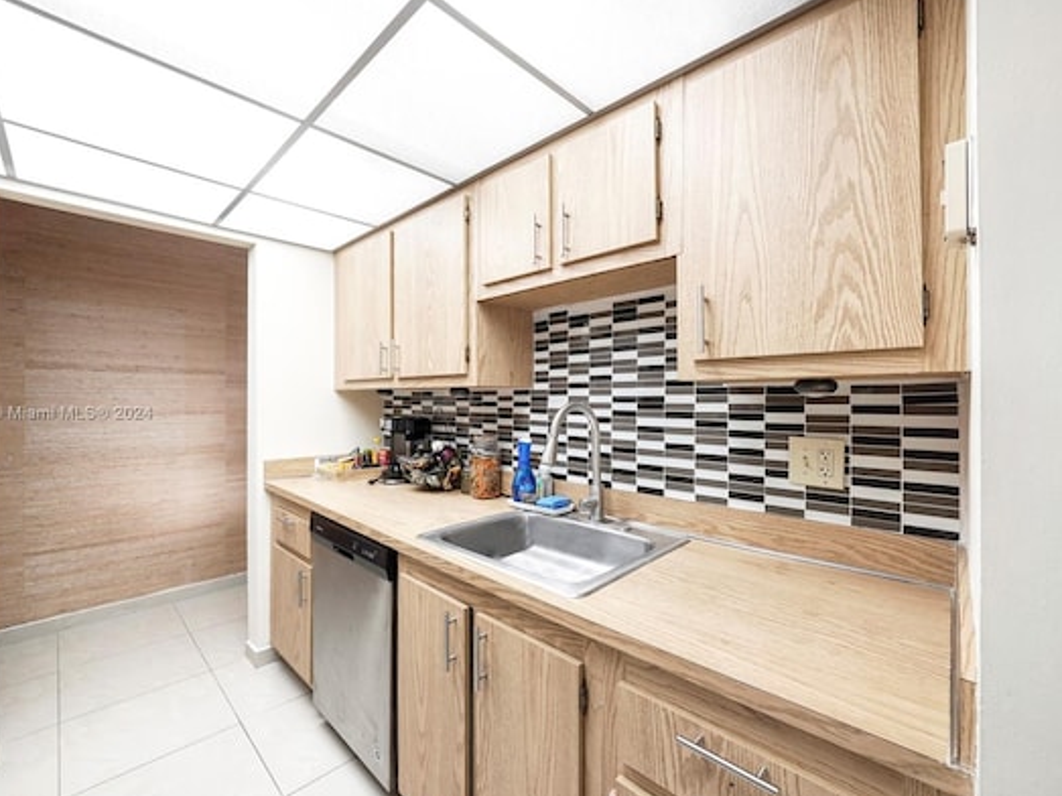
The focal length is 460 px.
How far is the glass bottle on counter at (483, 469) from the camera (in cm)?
186.1
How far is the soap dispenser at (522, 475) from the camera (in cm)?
172.0
